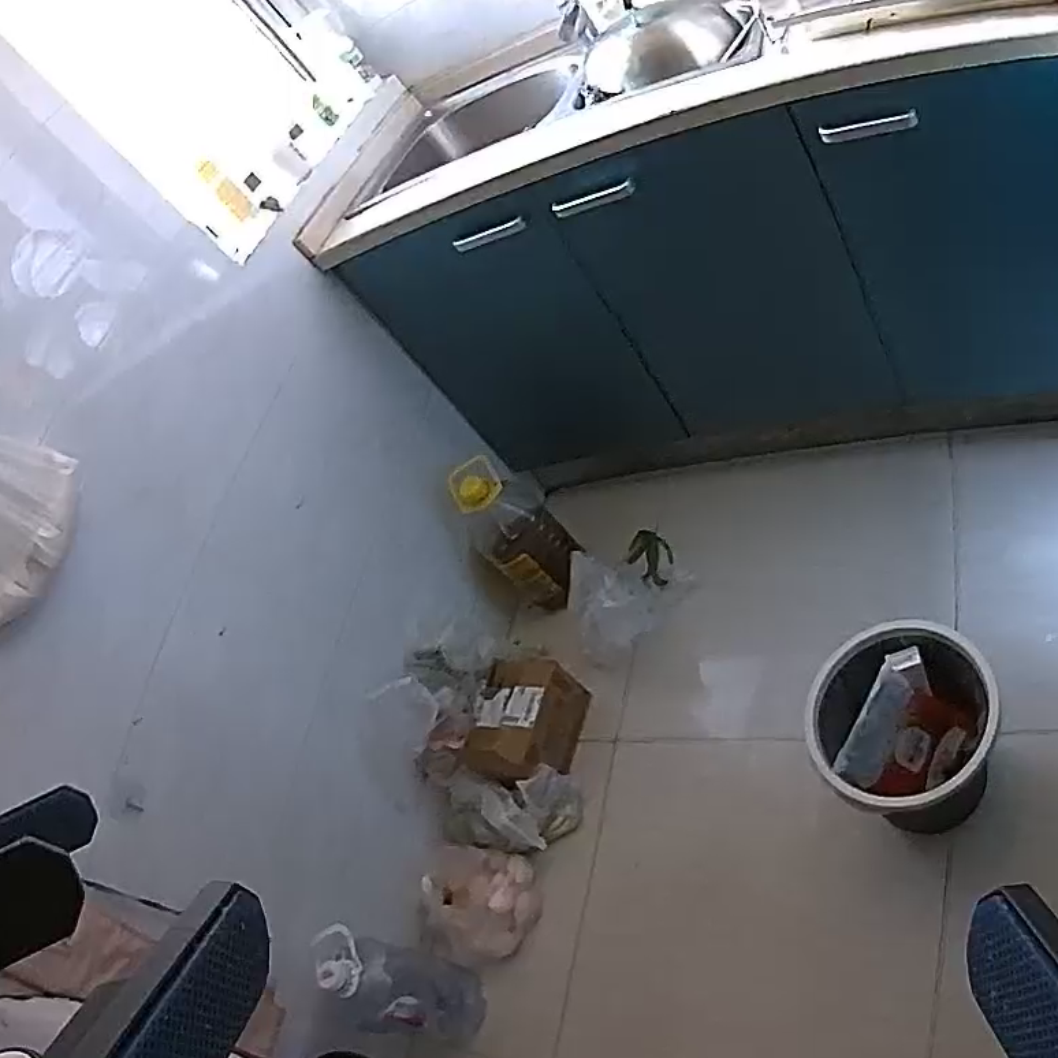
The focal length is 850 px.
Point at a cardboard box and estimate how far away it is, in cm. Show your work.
Location: (535, 711)
Endpoints: (509, 781), (548, 658)
Span in the image = √((548 - 509)² + (781 - 658)²) = 129 px
Real span ≈ 21.7 cm
Depth = focal length · real span / span in the image = 850 · 21.7 / 129 = 143.0 cm
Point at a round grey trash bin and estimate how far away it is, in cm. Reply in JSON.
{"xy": [960, 674], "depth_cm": 101.4}
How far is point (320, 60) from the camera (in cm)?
125.2
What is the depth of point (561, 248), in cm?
117.2
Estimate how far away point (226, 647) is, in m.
1.074
